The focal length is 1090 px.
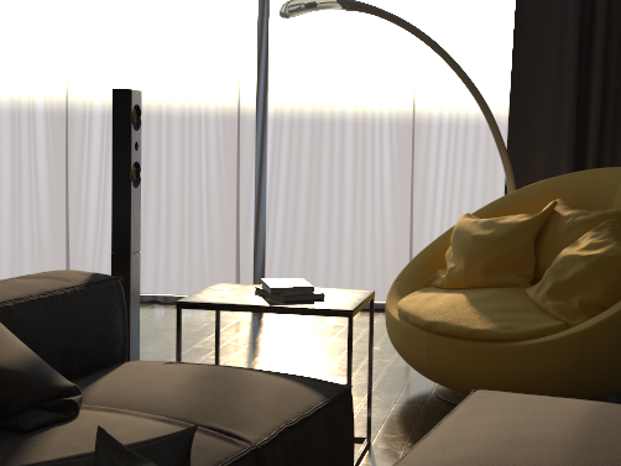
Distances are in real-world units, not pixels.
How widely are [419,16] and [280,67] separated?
927mm

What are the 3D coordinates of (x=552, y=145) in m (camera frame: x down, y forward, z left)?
(-0.51, 6.27, -1.41)

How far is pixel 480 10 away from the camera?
6.58 meters

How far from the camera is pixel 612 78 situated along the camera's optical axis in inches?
247

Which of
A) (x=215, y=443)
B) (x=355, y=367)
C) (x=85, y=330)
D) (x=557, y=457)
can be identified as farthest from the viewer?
(x=355, y=367)

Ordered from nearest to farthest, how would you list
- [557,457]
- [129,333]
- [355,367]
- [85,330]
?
1. [557,457]
2. [85,330]
3. [129,333]
4. [355,367]

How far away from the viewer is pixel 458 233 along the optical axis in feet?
16.6

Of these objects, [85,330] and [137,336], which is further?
[137,336]

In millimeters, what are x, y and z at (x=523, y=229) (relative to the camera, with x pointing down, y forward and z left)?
(-17, 4812, -954)

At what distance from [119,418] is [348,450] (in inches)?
30.1

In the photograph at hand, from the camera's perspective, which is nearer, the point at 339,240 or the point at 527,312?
the point at 527,312

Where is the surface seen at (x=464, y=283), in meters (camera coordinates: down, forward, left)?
(0.23, 4.88, -0.70)

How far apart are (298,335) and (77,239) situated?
1833 millimetres

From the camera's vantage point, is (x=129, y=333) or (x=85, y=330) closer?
(x=85, y=330)

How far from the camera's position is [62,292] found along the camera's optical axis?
3290 millimetres

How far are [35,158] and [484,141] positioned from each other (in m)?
2.83

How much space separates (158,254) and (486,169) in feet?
7.05

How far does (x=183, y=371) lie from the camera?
10.4ft

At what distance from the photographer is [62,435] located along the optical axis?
8.15 ft

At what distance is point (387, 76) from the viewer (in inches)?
265

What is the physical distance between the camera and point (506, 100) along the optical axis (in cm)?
667

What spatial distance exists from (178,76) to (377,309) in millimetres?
1934

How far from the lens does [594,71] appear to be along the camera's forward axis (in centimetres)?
619
